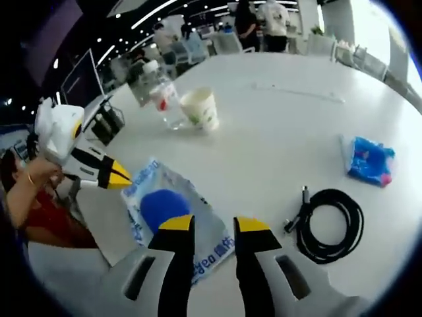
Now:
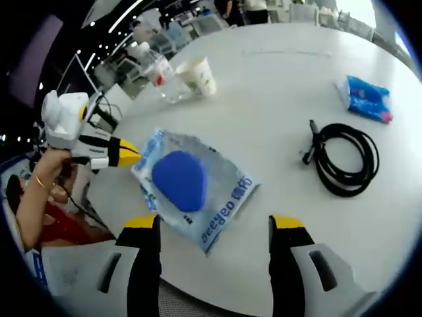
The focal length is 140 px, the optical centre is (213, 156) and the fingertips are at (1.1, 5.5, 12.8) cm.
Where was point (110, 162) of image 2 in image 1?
[100, 183]
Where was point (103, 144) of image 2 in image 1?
[94, 164]
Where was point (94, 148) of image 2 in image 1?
[85, 167]
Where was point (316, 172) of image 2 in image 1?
[295, 239]
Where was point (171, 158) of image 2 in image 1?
[161, 196]
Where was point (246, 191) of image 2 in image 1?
[228, 251]
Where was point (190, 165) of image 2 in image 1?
[179, 208]
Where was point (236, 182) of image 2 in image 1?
[221, 240]
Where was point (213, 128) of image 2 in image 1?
[207, 172]
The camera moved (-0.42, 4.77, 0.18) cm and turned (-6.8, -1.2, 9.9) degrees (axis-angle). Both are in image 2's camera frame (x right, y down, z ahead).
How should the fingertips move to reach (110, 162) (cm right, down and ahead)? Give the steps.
Match in image 1: (100, 183)
Lens distortion: too large to triangulate
Estimated depth ≈ 17.5 cm
Right of the camera ≈ -16.1 cm
Down from the camera ≈ 0.9 cm
From the fingertips = (right, down, depth) − fingertips = (-16.1, 0.9, 17.5) − (1.1, 5.5, 12.8) = (-17.2, -4.6, 4.7) cm
Between the fingers? no
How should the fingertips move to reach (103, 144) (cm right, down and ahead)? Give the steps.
Match in image 1: (94, 164)
Lens distortion: too large to triangulate
Estimated depth ≈ 18.0 cm
Right of the camera ≈ -18.5 cm
Down from the camera ≈ -2.0 cm
From the fingertips = (right, down, depth) − fingertips = (-18.5, -2.0, 18.0) − (1.1, 5.5, 12.8) = (-19.6, -7.5, 5.2) cm
Between the fingers? no
